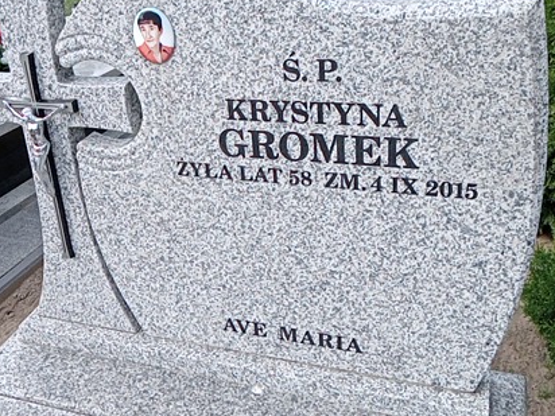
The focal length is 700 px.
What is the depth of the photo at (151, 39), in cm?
120.0
